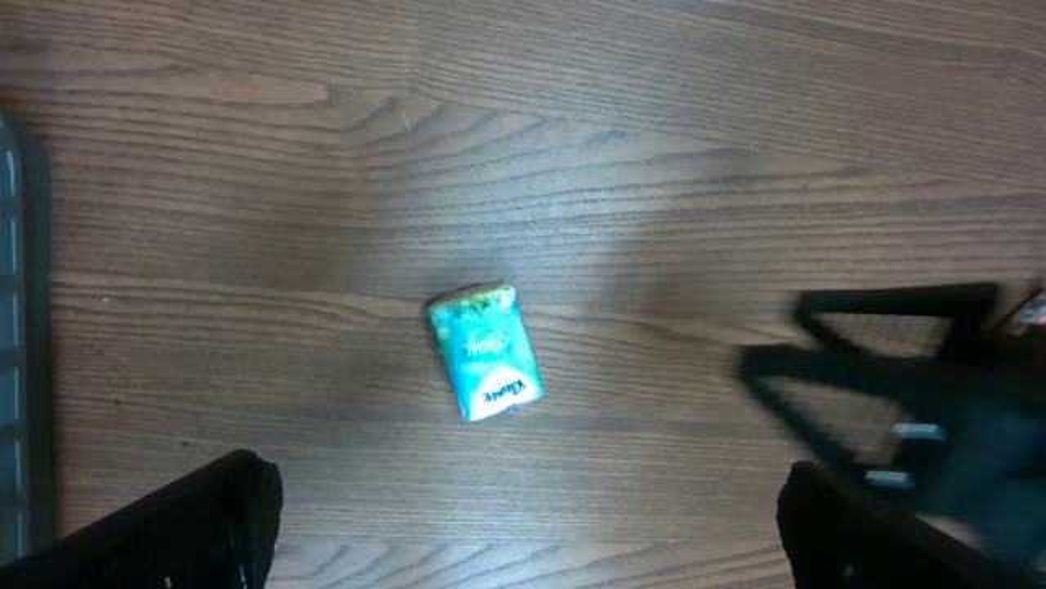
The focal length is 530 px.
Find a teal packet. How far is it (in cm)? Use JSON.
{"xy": [474, 313], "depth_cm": 31.0}
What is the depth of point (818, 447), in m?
0.195
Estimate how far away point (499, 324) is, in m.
0.312
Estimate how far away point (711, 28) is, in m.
0.348
